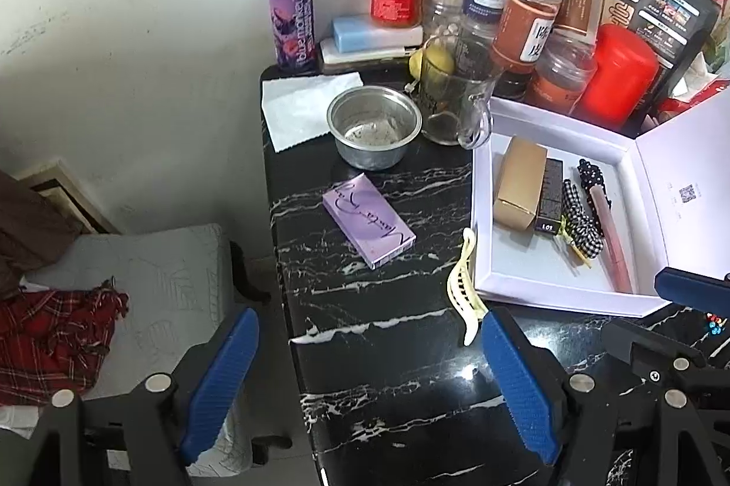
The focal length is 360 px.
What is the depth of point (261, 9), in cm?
41.9
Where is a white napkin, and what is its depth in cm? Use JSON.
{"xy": [297, 104], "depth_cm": 42.0}
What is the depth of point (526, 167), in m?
0.353
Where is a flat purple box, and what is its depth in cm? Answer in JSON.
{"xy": [369, 220], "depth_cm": 34.1}
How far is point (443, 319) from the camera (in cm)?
31.0
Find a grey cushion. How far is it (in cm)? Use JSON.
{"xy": [162, 268], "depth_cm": 60.8}
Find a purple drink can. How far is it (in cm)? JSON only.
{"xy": [293, 19], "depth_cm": 39.8}
